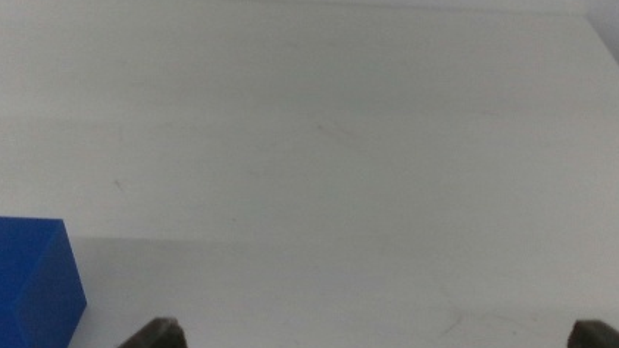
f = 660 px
(1) Could you work out the distance between the spot at pixel (474, 82) and the spot at pixel (299, 301)? (Unit: centimetres)
Solution: 26.1 cm.
(2) Could you work out the distance between the spot at pixel (453, 165) and the spot at pixel (260, 176)? (Unit: centimetres)
Solution: 12.0 cm.
(3) Could you work out the distance between the spot at pixel (5, 93) and the spot at pixel (290, 179)? (Unit: centimetres)
Solution: 22.0 cm.
(4) Find the distance between the spot at pixel (474, 82) and the camera. (Unit: centimetres)
Solution: 50.1 cm.
(5) am i right that the spot at pixel (290, 179) is further from camera than the spot at pixel (299, 301)
Reply YES or NO.
Solution: YES.
(6) Out of the spot at pixel (184, 163) and the spot at pixel (5, 93), which is closer in?
Solution: The spot at pixel (184, 163).
